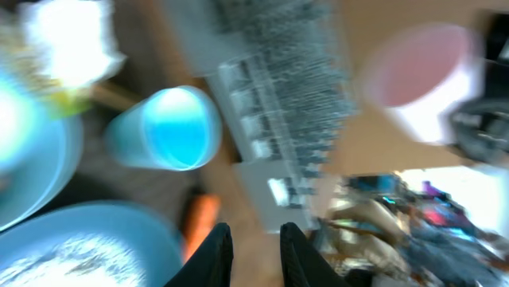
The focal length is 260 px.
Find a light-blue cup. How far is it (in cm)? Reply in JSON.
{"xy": [163, 136], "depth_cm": 28.6}
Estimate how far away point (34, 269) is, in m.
0.20
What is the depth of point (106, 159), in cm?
26.0
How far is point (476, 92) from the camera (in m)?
0.22
